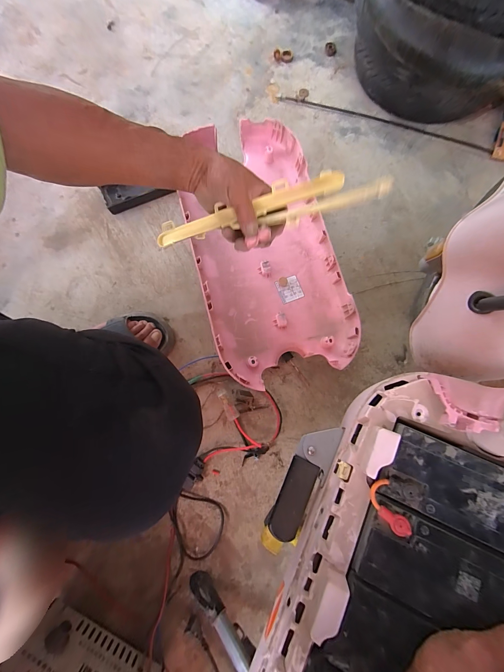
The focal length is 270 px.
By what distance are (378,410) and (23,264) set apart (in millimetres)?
752

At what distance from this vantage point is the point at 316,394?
56.6 cm

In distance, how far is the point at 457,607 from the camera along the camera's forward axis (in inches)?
9.66

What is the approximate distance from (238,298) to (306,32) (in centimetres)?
81.6

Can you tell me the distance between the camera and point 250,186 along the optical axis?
350 millimetres

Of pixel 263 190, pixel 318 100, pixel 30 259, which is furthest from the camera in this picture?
pixel 318 100

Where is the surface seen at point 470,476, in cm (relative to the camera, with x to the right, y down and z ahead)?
(21.8, 14.0, 26.9)

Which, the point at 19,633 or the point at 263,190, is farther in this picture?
the point at 19,633

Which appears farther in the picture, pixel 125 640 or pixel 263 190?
pixel 125 640

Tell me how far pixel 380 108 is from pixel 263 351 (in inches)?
28.38

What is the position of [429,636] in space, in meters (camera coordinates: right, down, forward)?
(0.156, 0.263, 0.236)

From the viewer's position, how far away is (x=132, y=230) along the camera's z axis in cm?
61.2

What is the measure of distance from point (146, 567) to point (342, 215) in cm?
83.3

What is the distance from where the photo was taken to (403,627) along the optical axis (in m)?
0.244

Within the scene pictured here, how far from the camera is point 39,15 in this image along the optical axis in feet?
2.390

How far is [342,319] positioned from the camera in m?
0.528

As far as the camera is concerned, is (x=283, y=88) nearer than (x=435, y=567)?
No

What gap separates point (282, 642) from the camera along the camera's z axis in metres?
0.275

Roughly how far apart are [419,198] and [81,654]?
1.100 m

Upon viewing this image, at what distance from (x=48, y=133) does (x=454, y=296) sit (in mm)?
491

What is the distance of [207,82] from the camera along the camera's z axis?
693 mm

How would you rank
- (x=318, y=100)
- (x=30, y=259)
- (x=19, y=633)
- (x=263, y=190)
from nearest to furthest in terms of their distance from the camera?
(x=263, y=190), (x=19, y=633), (x=30, y=259), (x=318, y=100)

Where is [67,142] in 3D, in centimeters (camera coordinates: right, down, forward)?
(-20.1, -21.0, 29.4)
